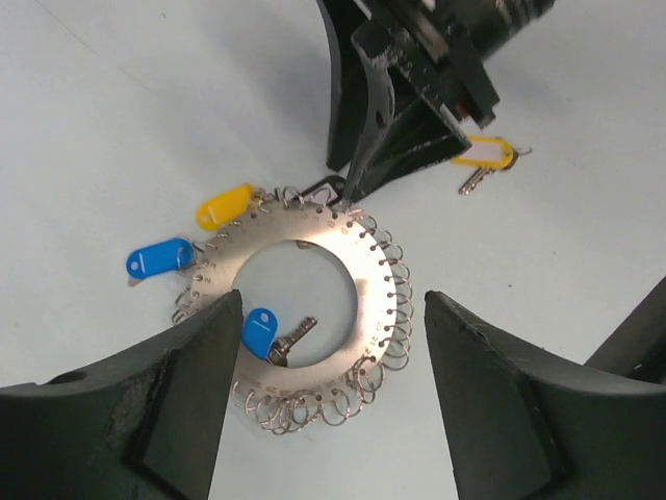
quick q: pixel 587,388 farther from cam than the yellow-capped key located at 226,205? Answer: no
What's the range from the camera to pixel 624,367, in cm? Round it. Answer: 28 cm
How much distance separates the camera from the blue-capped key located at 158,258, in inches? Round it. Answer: 11 in
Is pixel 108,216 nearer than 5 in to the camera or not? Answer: no
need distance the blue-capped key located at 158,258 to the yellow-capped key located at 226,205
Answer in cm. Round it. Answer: 6 cm
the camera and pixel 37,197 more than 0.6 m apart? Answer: no
